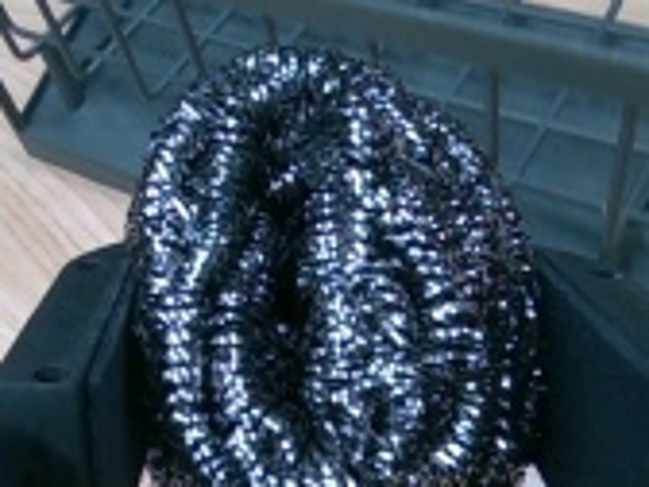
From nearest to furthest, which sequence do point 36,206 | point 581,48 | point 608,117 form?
point 581,48 → point 608,117 → point 36,206

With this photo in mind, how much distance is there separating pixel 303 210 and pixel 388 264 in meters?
0.011

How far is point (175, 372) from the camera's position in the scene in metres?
0.085

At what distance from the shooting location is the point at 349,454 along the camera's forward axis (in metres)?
0.080

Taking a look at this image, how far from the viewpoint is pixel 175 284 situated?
88mm

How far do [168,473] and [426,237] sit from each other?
0.037 m

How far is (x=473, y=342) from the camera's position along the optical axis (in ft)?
0.285

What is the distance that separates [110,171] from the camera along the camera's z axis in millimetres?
283

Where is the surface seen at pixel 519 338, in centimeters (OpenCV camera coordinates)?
(2.1, 1.0, 9.2)

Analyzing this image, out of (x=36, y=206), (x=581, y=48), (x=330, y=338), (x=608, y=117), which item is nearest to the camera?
(x=330, y=338)

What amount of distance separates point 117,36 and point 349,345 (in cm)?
21.6

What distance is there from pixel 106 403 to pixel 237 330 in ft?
0.055

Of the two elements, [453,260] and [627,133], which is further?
[627,133]

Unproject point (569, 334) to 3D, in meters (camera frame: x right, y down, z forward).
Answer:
(0.026, 0.010, 0.090)

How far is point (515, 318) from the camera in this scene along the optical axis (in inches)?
3.63

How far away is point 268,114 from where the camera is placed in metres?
0.097

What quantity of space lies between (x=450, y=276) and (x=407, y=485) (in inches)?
0.87

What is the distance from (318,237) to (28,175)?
0.240m

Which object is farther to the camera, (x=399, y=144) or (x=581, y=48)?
(x=581, y=48)

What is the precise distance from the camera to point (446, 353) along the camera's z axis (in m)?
0.086

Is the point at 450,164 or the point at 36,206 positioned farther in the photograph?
the point at 36,206

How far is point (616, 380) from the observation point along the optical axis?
8.1cm

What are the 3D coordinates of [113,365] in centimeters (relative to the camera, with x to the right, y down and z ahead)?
(-2.0, 1.2, 7.9)
